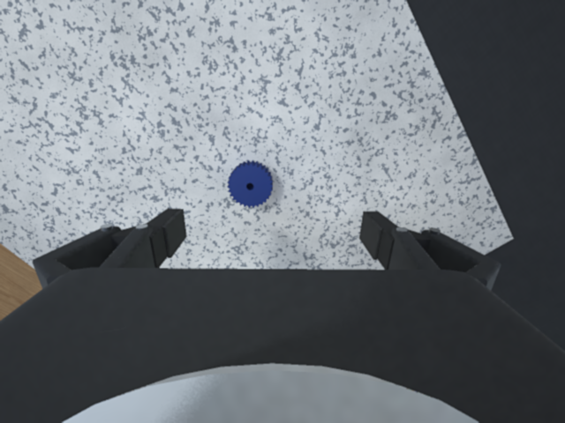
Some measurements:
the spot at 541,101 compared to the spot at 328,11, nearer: The spot at 328,11.
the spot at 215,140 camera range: 227 mm.
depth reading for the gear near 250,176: 219 mm.
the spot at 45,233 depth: 254 mm.
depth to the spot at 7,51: 198 mm.
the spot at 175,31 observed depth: 197 mm.
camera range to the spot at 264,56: 205 mm.
